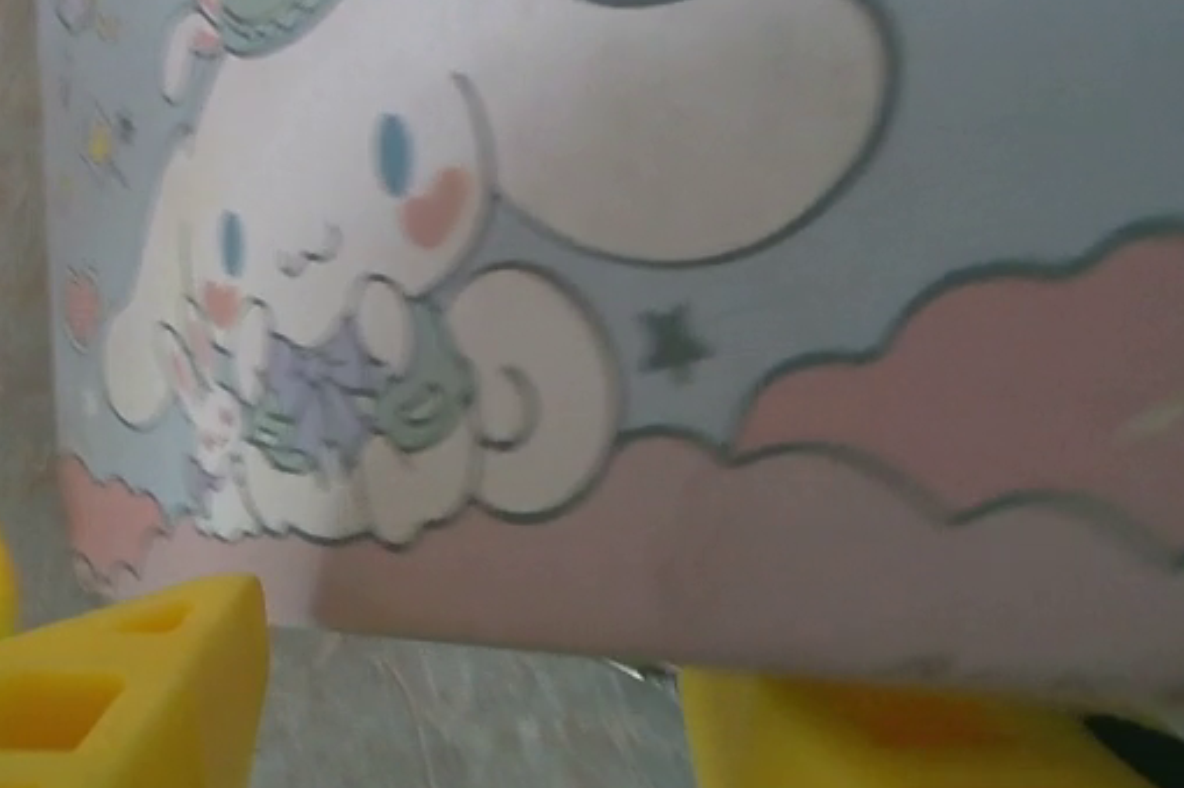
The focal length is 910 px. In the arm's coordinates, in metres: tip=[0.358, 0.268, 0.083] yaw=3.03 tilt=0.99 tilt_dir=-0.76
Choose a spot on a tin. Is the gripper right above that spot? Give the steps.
Tin: at (694, 75)
Where the gripper would land: (473, 617)
Gap right in the picture ≈ 0.037 m
Gap up in the picture ≈ 0.046 m
Picture right, in the arm's axes = (cos(yaw), sin(yaw)) = (cos(3.03), sin(3.03)) = (-0.994, 0.111)
Picture up, in the arm's axes = (-sin(yaw), cos(yaw)) = (-0.111, -0.994)
Move = gap right × picture right + gap up × picture up = 0.037 × (-0.994, 0.111) + 0.046 × (-0.111, -0.994) = (-0.042, -0.042) m
Goal = tip + move = (0.358, 0.268) + (-0.042, -0.042) = (0.316, 0.226) m
Length of the move = √((-0.042)² + (-0.042)²) = 0.059 m
Lined up (within 0.02 m)? 0.059 ≥ 0.02, so no
